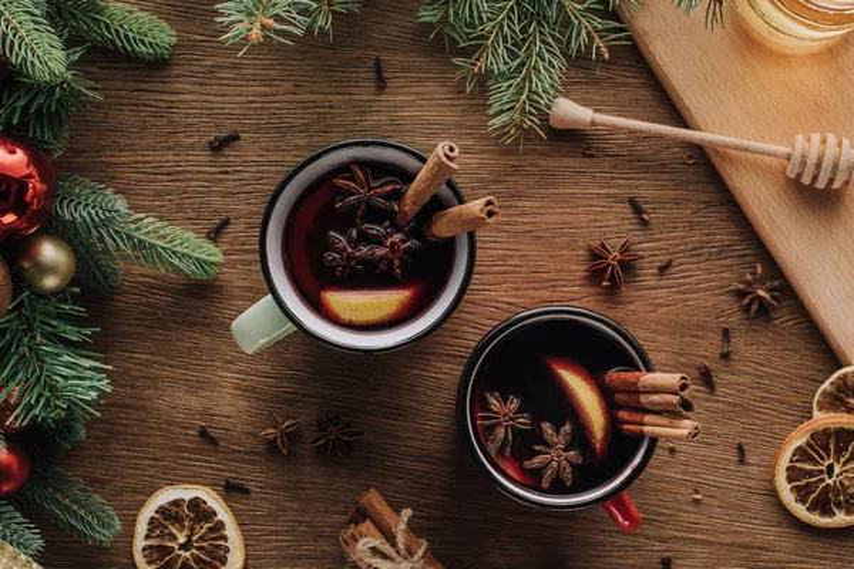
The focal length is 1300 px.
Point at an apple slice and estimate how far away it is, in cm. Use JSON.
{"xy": [584, 403], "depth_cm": 57.1}
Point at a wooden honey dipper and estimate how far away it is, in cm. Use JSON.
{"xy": [799, 157], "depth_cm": 58.7}
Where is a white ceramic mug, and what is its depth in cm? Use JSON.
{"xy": [288, 293], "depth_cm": 56.2}
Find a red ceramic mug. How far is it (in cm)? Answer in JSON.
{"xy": [560, 333], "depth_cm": 57.4}
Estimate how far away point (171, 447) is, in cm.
61.4
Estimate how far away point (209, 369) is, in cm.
61.2
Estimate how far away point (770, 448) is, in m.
0.61
